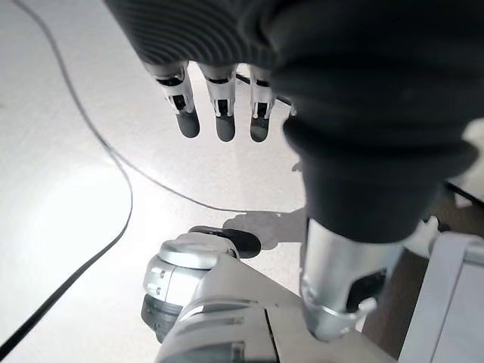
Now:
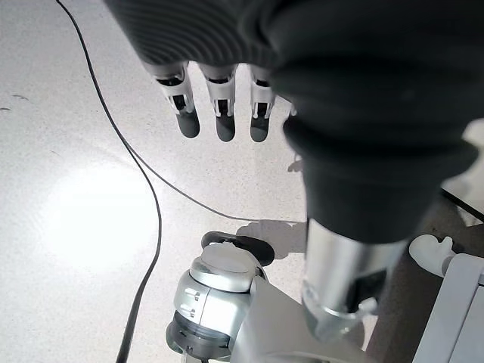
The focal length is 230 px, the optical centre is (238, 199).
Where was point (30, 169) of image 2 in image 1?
[11, 176]
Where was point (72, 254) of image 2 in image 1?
[57, 257]
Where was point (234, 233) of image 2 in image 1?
[221, 226]
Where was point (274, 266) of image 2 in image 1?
[262, 257]
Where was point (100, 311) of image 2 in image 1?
[88, 313]
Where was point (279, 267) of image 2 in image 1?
[266, 258]
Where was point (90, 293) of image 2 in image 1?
[77, 295]
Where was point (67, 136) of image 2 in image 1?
[46, 140]
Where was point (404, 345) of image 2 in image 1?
[399, 330]
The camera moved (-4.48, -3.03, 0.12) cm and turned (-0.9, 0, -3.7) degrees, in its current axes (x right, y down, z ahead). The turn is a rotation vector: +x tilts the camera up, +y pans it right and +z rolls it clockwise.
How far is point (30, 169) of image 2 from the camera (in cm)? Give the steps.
Match in image 1: (11, 176)
Lens distortion: too large to triangulate
Depth by eye ≈ 59.0 cm
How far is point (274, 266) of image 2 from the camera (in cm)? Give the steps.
Match in image 1: (262, 257)
Lens distortion: small
Without the rotation = (262, 257) rotated by (0.9, 0, 3.7) degrees = (258, 255)
Parallax in x = 258 − 274 = -16 px
Pixels from centre = 258 − 238 = 20 px
Depth = (focal length × move right − pixels from centre × move ahead) ÷ parallax = (230 × (-4.48) − 20 × 0.12) ÷ (-16) = (-1030.4 − 2.4) ÷ (-16) = -1032.8 ÷ (-16) = 64.5 cm
